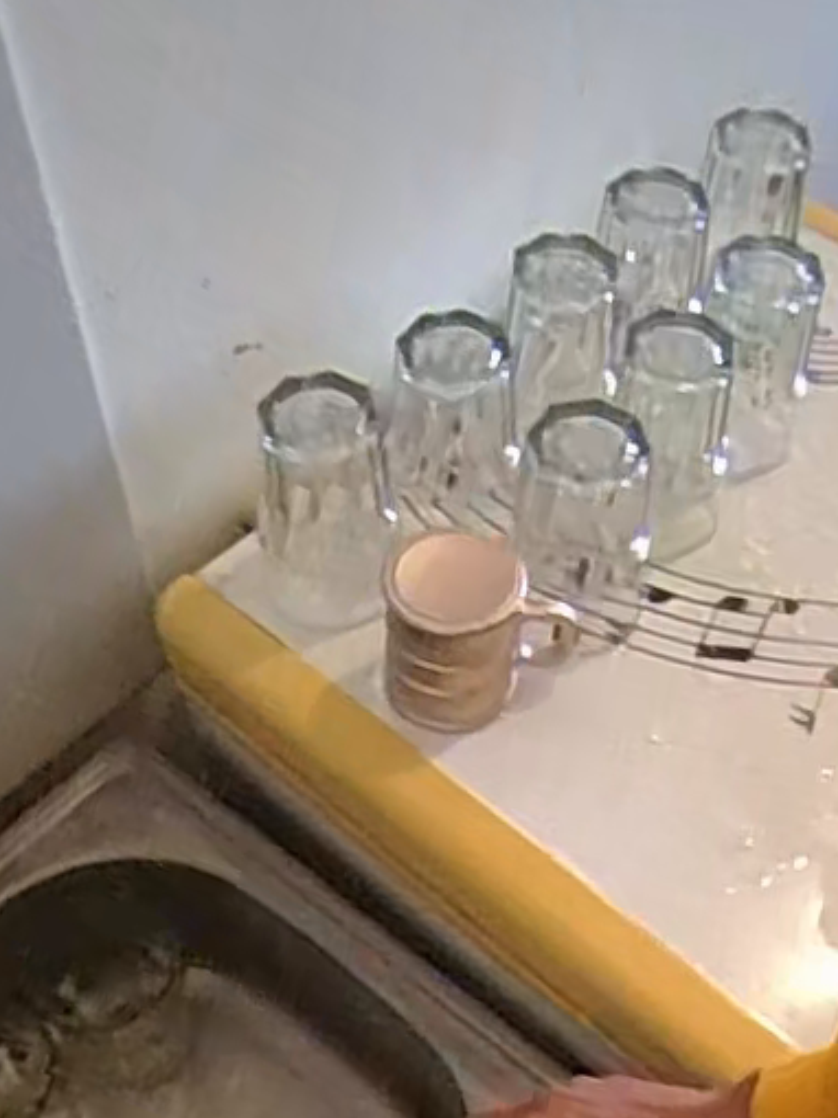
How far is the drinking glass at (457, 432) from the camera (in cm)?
76.3
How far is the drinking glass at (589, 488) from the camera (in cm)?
72.8
